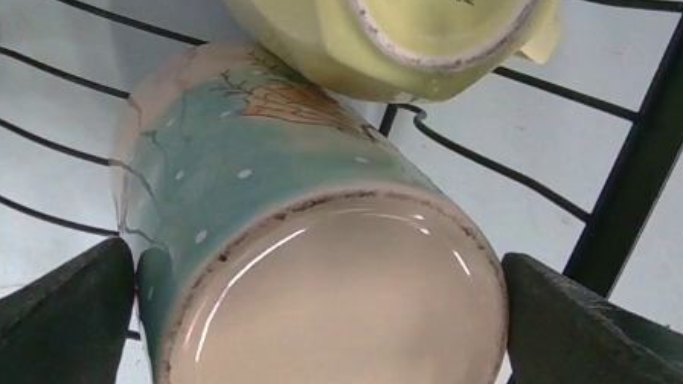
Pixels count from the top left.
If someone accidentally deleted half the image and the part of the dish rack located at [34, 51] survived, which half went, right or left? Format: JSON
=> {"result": "right"}
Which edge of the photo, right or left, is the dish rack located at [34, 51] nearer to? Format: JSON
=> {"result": "left"}
